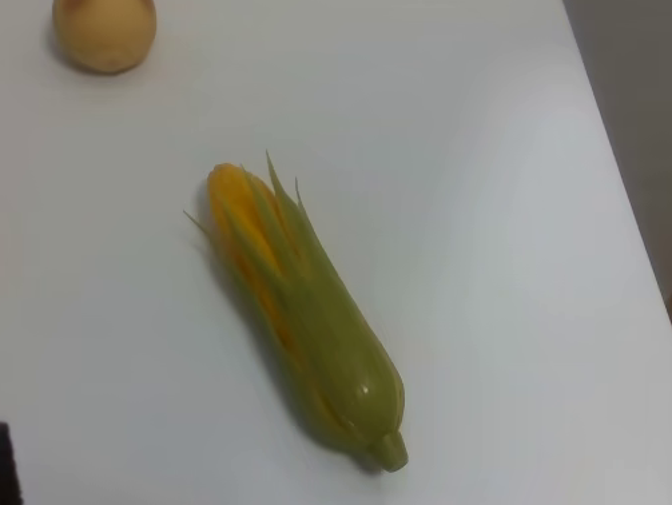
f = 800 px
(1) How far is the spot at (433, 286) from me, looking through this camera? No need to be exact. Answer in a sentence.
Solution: The spot at (433, 286) has a depth from the camera of 45 centimeters.
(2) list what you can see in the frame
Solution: A corn cob in a green husk, part of a round tan object, and a dark thing at the left edge, with a white surface underneath.
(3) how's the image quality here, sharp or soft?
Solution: It's a bit soft and low-detail, but evenly lit enough to make things out.
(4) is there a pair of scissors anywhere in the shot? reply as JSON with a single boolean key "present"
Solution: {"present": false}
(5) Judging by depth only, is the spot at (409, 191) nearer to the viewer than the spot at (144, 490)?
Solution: no
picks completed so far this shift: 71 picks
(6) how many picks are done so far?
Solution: 71 picks
